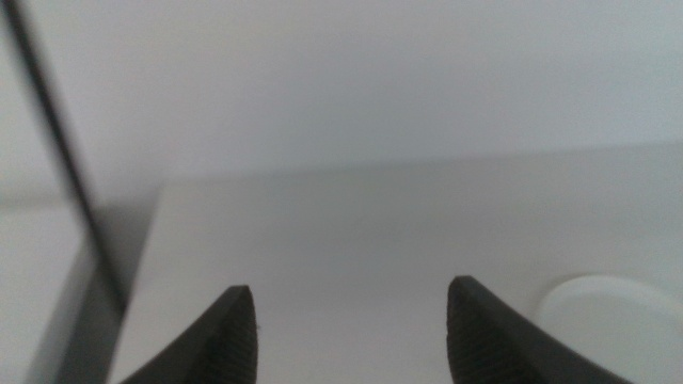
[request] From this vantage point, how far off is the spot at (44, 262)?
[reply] Somewhere near 23.6 inches.
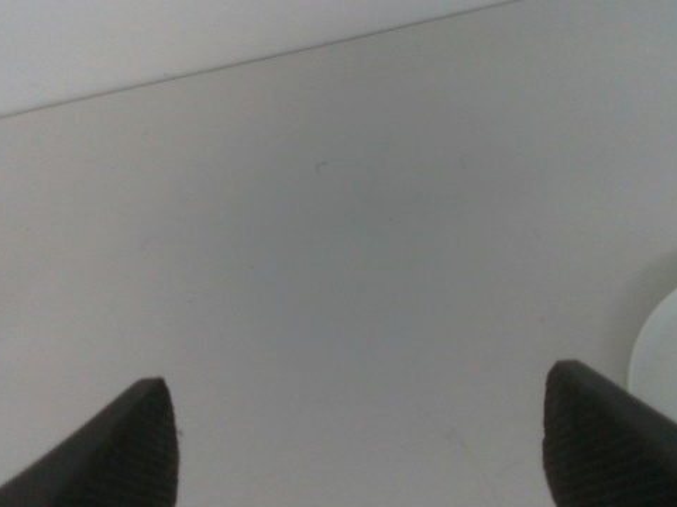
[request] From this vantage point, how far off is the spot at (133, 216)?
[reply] Somewhere near 20.1 inches.
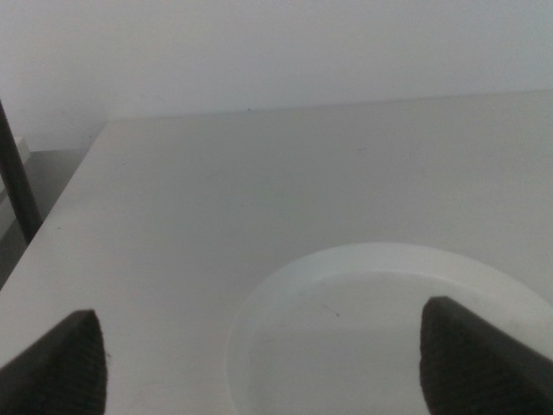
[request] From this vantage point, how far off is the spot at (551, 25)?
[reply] Somewhere near 22.7 inches.
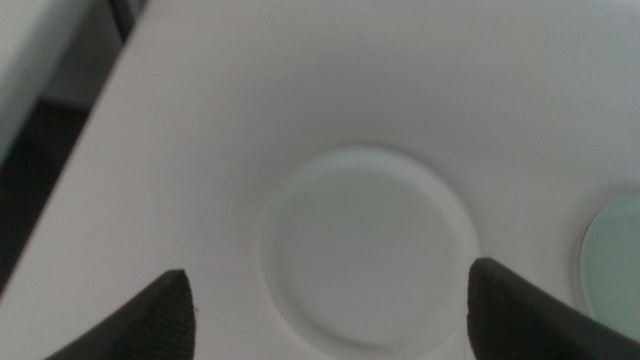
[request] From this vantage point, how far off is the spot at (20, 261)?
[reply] Somewhere near 14.2 inches.
